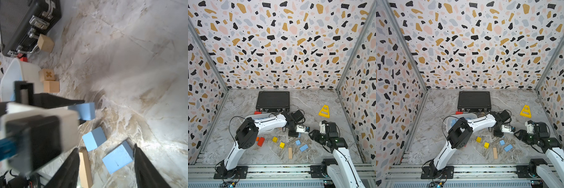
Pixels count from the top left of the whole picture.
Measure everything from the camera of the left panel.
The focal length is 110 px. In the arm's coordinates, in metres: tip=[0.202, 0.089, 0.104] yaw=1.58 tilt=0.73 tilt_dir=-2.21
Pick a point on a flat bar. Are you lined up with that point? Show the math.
Flat bar: at (117, 158)
Going straight down, the gripper lands at: (141, 124)
Gap right in the image ≈ -0.036 m
Gap up in the image ≈ -0.059 m
Image right, in the arm's axes = (cos(yaw), sin(yaw)) = (cos(1.58), sin(1.58)) = (-0.009, 1.000)
Image up, in the arm's axes = (-sin(yaw), cos(yaw)) = (-1.000, -0.009)
Move = gap right · image right + gap up · image up = -0.036 · (-0.009, 1.000) + (-0.059) · (-1.000, -0.009) = (0.059, -0.035) m
Target = tip + move = (0.202, 0.089) + (0.059, -0.035) = (0.261, 0.054) m
Distance to move = √(0.059² + (-0.035)²) = 0.069 m
Lined up (within 0.02 m)? 0.069 ≥ 0.02, so no
